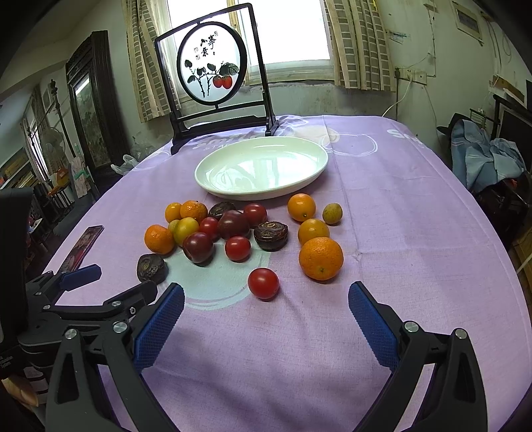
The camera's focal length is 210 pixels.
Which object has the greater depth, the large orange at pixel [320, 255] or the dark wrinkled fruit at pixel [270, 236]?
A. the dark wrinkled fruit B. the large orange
A

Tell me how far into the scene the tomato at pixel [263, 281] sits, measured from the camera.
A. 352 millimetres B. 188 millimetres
B

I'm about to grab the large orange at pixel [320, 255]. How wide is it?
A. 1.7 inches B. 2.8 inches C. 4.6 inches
A

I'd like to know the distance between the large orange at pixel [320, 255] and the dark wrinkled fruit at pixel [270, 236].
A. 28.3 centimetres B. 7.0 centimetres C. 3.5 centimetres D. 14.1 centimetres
B

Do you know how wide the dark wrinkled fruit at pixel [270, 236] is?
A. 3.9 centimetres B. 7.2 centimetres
A

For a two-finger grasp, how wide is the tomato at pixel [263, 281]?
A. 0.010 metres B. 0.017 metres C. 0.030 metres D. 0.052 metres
C

